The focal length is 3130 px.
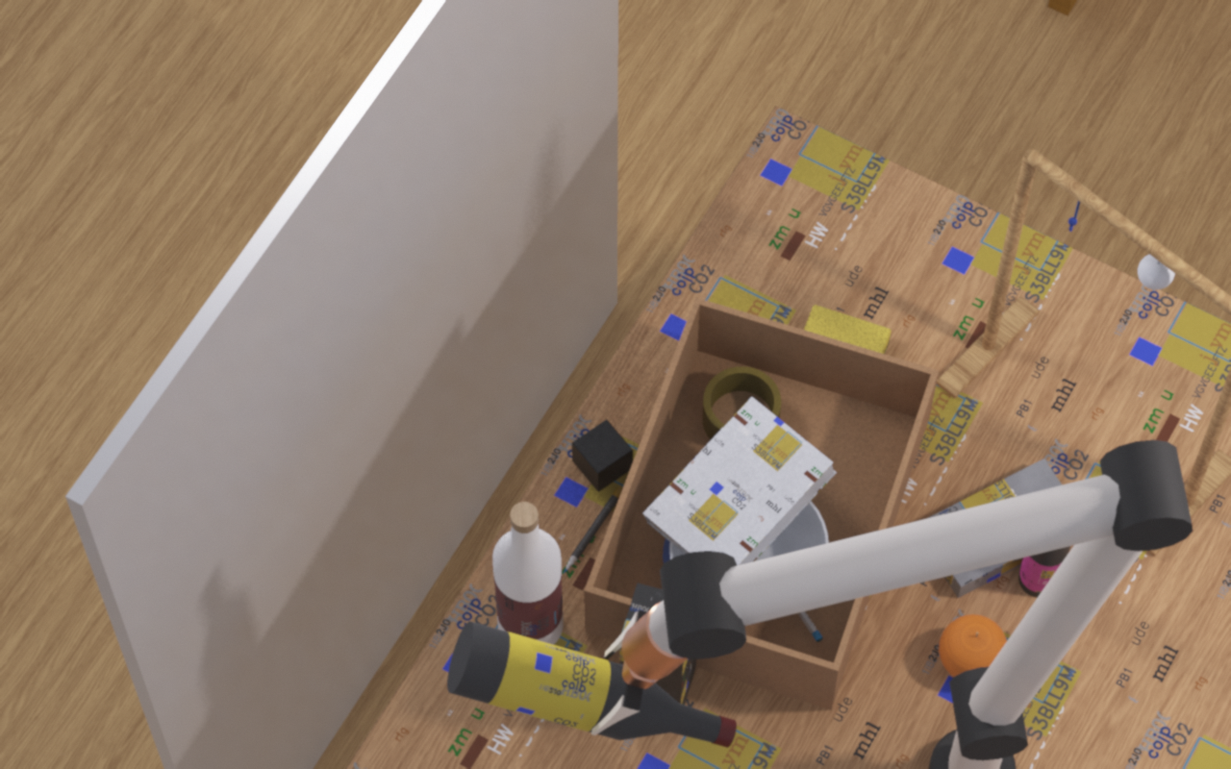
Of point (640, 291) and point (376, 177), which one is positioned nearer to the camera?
point (376, 177)

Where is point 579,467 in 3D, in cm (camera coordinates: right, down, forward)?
(-4.3, 9.9, 373.5)

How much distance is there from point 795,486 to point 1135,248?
1.343 meters

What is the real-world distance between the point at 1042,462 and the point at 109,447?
1.155 m

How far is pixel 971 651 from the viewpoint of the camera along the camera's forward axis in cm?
355.9

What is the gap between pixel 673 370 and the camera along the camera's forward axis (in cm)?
366.7

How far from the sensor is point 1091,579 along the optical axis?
119.13 inches

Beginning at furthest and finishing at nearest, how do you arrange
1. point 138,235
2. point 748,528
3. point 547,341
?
point 138,235, point 547,341, point 748,528

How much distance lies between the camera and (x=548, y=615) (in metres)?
3.552

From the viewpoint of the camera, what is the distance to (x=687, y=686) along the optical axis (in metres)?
3.570

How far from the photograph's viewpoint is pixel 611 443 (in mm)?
3699

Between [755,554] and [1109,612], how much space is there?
429mm

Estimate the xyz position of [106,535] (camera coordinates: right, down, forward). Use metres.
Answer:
(-0.525, 0.156, 3.230)

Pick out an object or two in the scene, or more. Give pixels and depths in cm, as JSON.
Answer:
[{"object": "cube", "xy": [602, 455], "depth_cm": 369.2}]

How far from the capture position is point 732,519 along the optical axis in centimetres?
357.9

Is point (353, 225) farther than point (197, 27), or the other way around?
point (197, 27)

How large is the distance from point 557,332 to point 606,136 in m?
0.357

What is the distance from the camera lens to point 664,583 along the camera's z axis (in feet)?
9.775
